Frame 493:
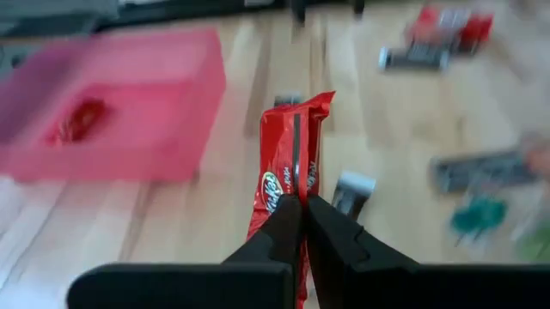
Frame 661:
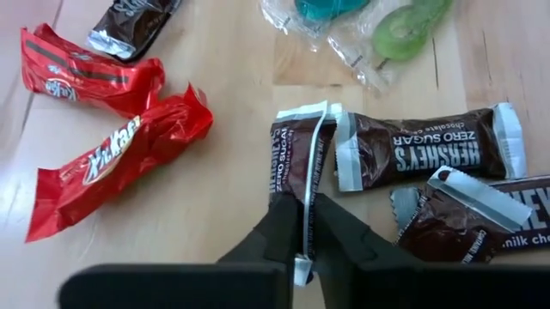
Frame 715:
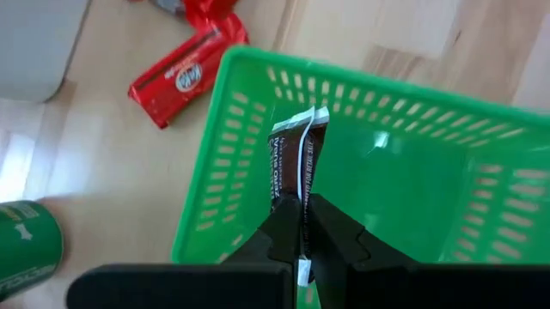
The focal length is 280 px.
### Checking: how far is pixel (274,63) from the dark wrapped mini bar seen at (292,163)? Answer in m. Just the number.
0.045

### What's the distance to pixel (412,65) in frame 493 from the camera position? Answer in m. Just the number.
0.334

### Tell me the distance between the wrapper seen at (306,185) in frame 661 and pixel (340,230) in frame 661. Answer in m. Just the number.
0.030

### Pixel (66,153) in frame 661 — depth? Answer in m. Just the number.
0.137

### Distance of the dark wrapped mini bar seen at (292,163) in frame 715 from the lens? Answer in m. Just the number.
0.109

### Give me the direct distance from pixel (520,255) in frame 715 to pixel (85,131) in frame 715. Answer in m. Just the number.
0.269

